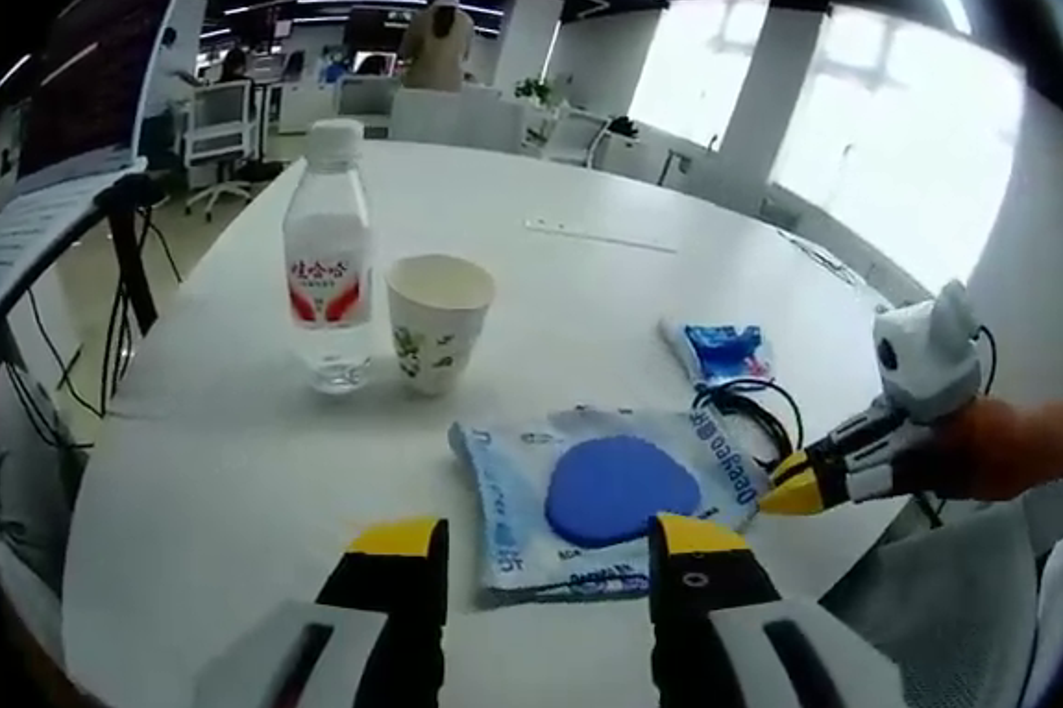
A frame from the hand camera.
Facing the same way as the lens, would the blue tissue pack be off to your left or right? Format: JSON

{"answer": "right"}

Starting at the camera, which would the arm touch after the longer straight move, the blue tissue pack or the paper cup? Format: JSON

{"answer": "the blue tissue pack"}

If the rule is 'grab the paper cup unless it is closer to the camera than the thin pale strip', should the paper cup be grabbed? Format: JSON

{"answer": "no"}

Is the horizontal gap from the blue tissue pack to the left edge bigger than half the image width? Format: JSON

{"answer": "yes"}

